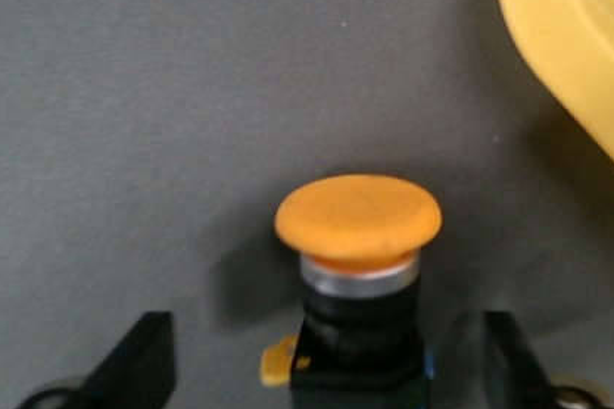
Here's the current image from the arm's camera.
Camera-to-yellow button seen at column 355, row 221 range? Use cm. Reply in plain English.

I'd estimate 12.8 centimeters.

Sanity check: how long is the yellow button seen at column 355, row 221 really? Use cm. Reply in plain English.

3.8 centimeters end to end.

